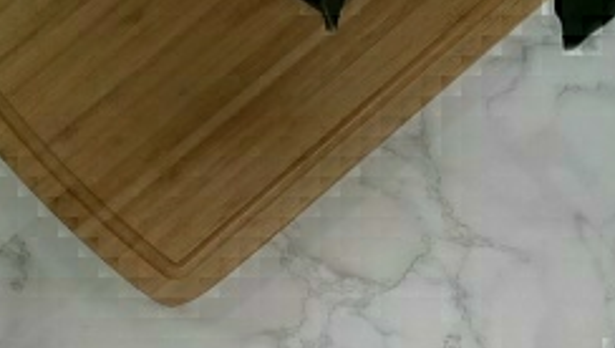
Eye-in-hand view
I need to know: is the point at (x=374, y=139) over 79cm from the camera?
no
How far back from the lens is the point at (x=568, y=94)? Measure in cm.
47.5
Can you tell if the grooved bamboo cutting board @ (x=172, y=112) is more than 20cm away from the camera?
yes
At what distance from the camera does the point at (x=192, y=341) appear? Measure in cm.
46.8
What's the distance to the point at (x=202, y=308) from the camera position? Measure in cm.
46.9
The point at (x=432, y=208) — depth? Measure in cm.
47.1
